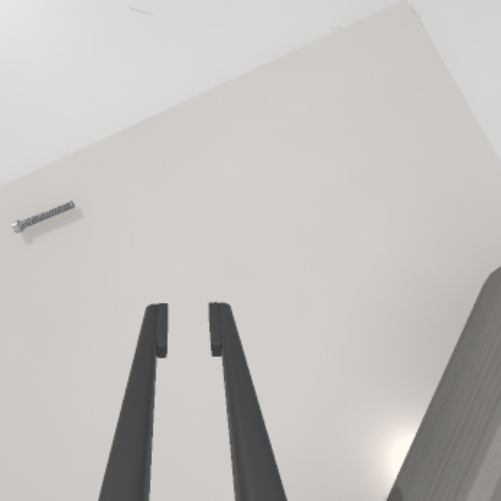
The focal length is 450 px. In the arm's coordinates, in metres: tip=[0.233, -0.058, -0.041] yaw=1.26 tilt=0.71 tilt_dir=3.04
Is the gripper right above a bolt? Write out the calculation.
Bolt: at (41, 217)
Going straight down, the gripper lands at: (209, 302)
Offset right in the picture ≈ -0.064 m
Offset up in the picture ≈ 0.033 m
Picture right, in the arm's axes = (cos(yaw), sin(yaw)) = (cos(1.26), sin(1.26)) = (0.306, 0.952)
Picture up, in the arm's axes = (-sin(yaw), cos(yaw)) = (-0.952, 0.306)
Move = offset right × picture right + offset up × picture up = -0.064 × (0.306, 0.952) + 0.033 × (-0.952, 0.306) = (-0.051, -0.051) m
Goal = tip + move = (0.233, -0.058) + (-0.051, -0.051) = (0.182, -0.109) m
Distance to move = √((-0.051)² + (-0.051)²) = 0.072 m
Lined up (within 0.02 m)? 0.072 ≥ 0.02, so no
